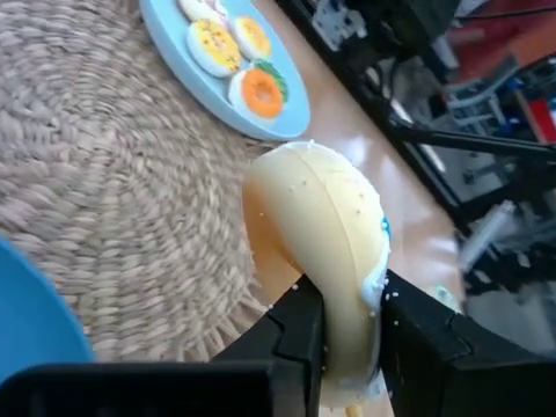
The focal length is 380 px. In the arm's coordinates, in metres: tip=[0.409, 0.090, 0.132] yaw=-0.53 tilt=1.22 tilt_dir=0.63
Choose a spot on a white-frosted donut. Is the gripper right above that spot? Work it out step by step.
White-frosted donut: at (323, 232)
Where the gripper would land: (130, 368)
Offset right in the image ≈ -0.024 m, ignoring height (the point only appears right of the landing spot because of the viewpoint)
Offset up in the image ≈ -0.004 m
Image right, in the arm's axes = (cos(yaw), sin(yaw)) = (cos(-0.53), sin(-0.53)) = (0.863, -0.506)
Image up, in the arm's axes = (-sin(yaw), cos(yaw)) = (0.506, 0.863)
Move = offset right × image right + offset up × image up = -0.024 × (0.863, -0.506) + (-0.004) × (0.506, 0.863) = (-0.023, 0.009) m
New position = tip + move = (0.409, 0.090) + (-0.023, 0.009) = (0.386, 0.099) m
Length of the move = √((-0.023)² + 0.009²) = 0.025 m
Lined up (within 0.02 m)? 0.025 ≥ 0.02, so no
